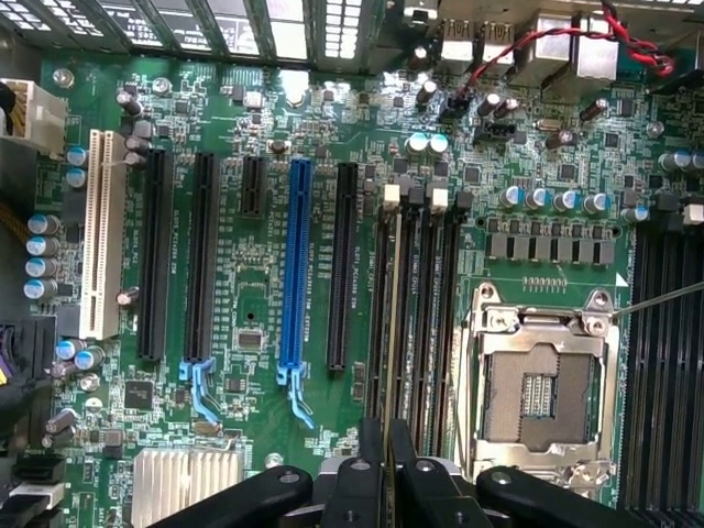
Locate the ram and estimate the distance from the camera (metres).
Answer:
(388, 329), 0.198 metres

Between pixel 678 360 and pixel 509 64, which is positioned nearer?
pixel 509 64

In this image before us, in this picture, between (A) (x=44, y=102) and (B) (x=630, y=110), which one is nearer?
(A) (x=44, y=102)

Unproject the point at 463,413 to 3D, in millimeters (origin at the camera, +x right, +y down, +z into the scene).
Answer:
(52, 67, 201)

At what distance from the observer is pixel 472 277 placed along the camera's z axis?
20.2 centimetres

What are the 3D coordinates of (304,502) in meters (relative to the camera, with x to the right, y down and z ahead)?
(-0.010, 0.048, 0.089)

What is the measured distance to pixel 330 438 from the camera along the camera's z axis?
199 mm

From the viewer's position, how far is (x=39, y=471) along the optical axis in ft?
0.605

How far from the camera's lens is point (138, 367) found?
19.3 cm

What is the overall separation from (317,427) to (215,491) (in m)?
0.052

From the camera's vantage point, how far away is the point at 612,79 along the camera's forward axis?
17.5cm

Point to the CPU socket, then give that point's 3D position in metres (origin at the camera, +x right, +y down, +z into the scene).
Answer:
[541,391], at (0.090, 0.058, 0.203)

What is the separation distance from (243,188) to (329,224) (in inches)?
1.61

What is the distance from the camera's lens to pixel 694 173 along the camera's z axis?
20.8 cm

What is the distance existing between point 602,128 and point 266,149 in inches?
6.27

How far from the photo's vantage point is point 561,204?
0.648ft

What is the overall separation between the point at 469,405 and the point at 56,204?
20.5cm

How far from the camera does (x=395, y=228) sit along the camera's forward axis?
0.644 feet
